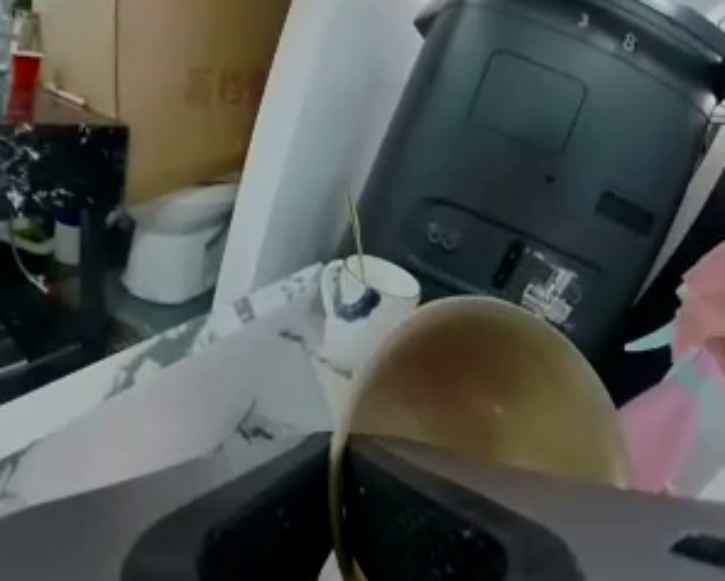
1. For this photo, is the surface at (x=192, y=297) or the surface at (x=106, y=72) closer to the camera?
The surface at (x=106, y=72).
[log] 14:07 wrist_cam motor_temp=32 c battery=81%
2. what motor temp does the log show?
the log shows a motor temp of 32 c.
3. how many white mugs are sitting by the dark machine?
there's one white mug by the dark machine.
4. Of the two, the bowl at (x=500, y=388) and the surface at (x=202, y=212), which is closest to the camera?
The bowl at (x=500, y=388).
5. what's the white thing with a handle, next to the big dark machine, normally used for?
holding drinks
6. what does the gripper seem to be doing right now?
holding a bowl by its rim
7. Distance of the black machine at (x=537, y=167) from the lens in cm?
53.0 cm.
8. If I'm looking through this camera, how far away is the surface at (x=339, y=165) in cm?
82.3 cm.
